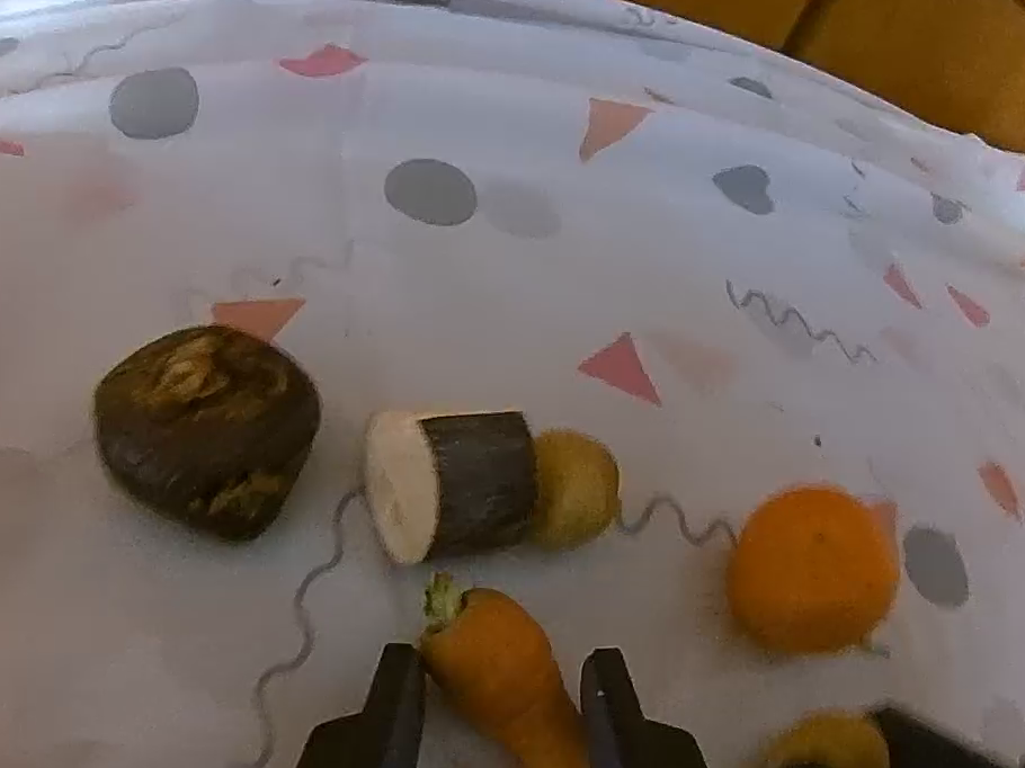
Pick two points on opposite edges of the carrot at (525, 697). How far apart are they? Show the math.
Actual size ≈ 1.8 cm
Endpoints: (487, 736), (557, 667)
Apparent size = √((557 − 487)² + (736 − 667)²) = 98 px
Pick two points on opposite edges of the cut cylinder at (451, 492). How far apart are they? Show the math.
Actual size ≈ 2.6 cm
Endpoints: (451, 413), (451, 554)
Apparent size = 554 − 413 = 141 px
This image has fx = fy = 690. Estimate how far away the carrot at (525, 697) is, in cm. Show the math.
Depth = focal length × actual size / apparent size = 690 × 1.8 / 98 = 12.7 cm
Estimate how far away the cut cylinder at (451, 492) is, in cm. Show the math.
Depth = focal length × actual size / apparent size = 690 × 2.6 / 141 = 12.7 cm
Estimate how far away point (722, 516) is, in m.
0.175
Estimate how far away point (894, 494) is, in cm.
20.1
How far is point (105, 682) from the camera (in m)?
0.109
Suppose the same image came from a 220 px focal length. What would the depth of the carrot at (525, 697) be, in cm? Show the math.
Depth = focal length × actual size / apparent size = 220 × 1.8 / 98 = 4.0 cm
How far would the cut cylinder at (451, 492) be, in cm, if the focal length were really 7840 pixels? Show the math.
Depth = focal length × actual size / apparent size = 7840 × 2.6 / 141 = 144.6 cm
